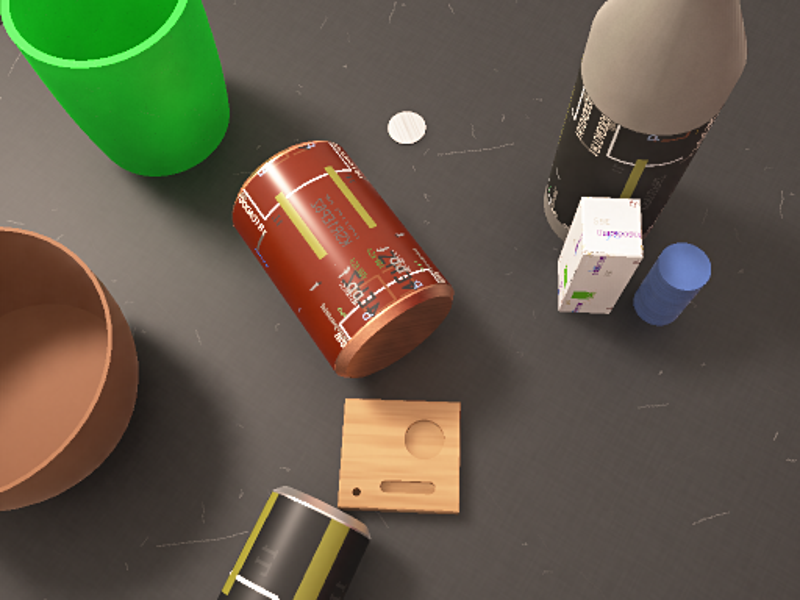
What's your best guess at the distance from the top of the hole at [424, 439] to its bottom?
approx. 0.4 cm
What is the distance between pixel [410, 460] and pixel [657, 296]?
approx. 15.5 cm
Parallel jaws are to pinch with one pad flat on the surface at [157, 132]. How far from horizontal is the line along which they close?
approx. 3°
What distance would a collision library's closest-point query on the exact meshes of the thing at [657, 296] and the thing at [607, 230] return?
approx. 1.4 cm
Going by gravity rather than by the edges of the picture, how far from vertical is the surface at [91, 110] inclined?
approx. 2°
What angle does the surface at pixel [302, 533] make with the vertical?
approx. 90°
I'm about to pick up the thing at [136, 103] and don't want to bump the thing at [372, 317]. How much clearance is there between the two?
approx. 6.2 cm
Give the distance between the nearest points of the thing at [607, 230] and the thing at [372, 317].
approx. 6.0 cm
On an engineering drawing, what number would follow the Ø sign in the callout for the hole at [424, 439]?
approx. 2.1 cm
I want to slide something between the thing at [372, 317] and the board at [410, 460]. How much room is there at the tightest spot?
approx. 1.2 cm
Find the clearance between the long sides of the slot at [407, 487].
approx. 0.6 cm
